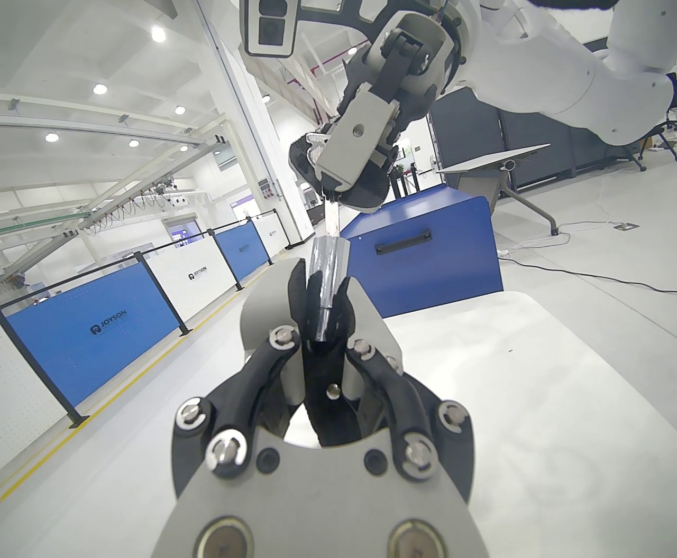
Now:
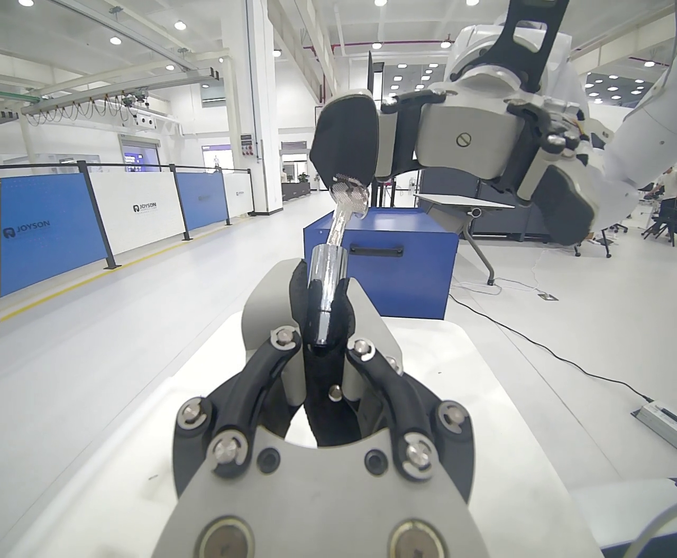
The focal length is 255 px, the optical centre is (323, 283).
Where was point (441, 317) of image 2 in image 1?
[500, 288]
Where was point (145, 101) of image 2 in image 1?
[173, 185]
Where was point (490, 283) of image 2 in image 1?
[554, 233]
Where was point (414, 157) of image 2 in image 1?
moved
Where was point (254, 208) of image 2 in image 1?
[289, 241]
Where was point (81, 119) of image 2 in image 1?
[128, 217]
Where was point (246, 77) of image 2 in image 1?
[247, 130]
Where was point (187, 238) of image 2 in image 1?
[239, 287]
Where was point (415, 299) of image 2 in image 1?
[464, 279]
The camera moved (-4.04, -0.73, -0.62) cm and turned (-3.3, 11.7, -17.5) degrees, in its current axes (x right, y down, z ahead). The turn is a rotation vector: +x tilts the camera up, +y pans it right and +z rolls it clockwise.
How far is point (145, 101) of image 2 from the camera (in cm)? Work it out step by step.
In image 1: (173, 185)
Lens distortion: too large to triangulate
Depth ≈ 505.7 cm
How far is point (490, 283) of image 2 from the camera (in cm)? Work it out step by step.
In image 1: (554, 233)
Lens distortion: too large to triangulate
Depth ≈ 238.0 cm
